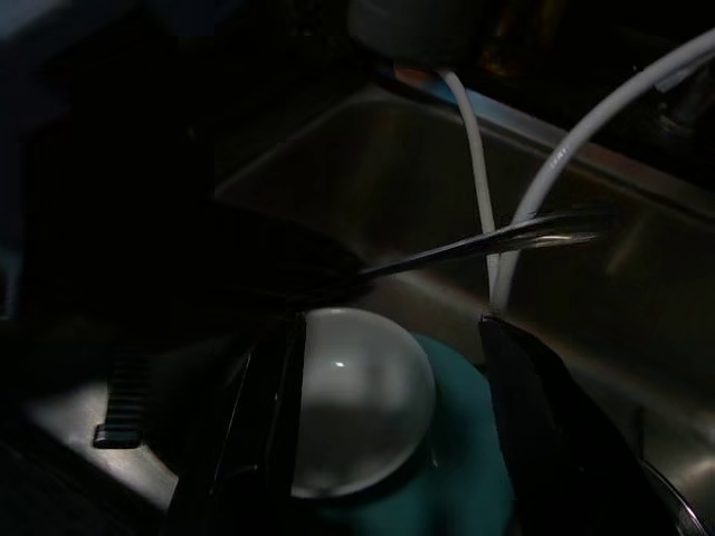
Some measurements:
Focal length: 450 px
Please report the distance between the lens and the white bowl seen at 359,402. Answer in millimeters. Tell me briefly.
=> Looks like 348 millimeters.
What's the distance to the teal plate seen at 458,469 from the camera position (millimeters)? Tell me briefly.
=> Looks like 299 millimeters.
What's the depth of pixel 287,103 in this frame (millimeters)? Answer in a sentence.
=> The camera is 321 millimeters from pixel 287,103.
Check whether the distance from the camera to pixel 463,96 is below 300 millimeters. Write 1 for yes and 0 for no.
=> 0
Please identify which of pixel 358,96 and pixel 587,135 is nearest the camera. Answer in a sentence.
=> That would be pixel 587,135.
Estimate how far the teal plate seen at 458,469 lies from the white bowl seen at 359,402 in the physical scene. Answer in millimeters. Tell me briefly.
=> Roughly 87 millimeters.
